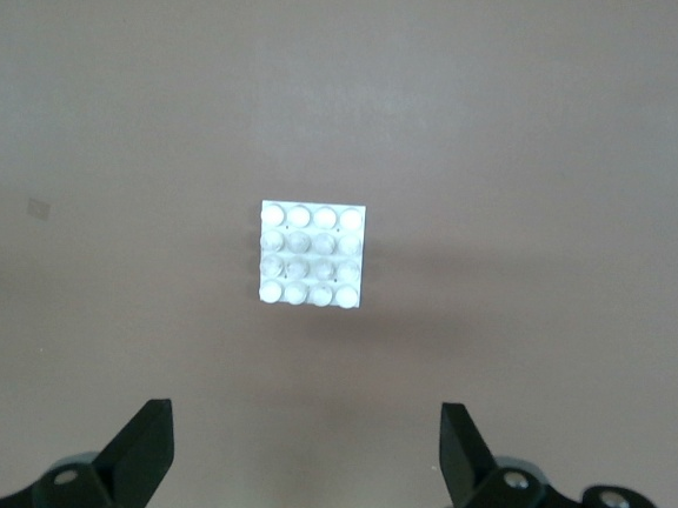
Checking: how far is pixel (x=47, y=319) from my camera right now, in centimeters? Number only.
61.4
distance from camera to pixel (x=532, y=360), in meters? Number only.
0.582
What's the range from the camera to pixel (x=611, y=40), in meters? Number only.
0.505
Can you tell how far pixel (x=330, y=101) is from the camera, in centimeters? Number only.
53.8
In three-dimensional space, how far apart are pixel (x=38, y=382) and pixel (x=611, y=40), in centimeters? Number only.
85.0
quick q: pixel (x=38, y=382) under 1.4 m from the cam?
yes
